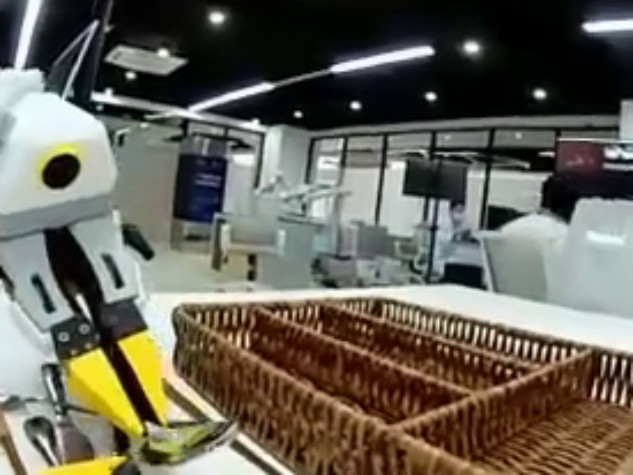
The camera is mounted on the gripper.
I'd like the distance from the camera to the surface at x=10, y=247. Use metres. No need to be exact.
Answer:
0.20 metres
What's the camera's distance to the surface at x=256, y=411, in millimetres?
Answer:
280 millimetres
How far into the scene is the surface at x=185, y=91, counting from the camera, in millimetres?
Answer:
5261 millimetres
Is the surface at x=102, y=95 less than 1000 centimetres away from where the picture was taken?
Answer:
yes
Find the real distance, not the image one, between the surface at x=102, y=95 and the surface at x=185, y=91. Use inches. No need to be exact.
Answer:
40 inches
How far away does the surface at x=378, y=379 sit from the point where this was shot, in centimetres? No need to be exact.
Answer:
31 centimetres
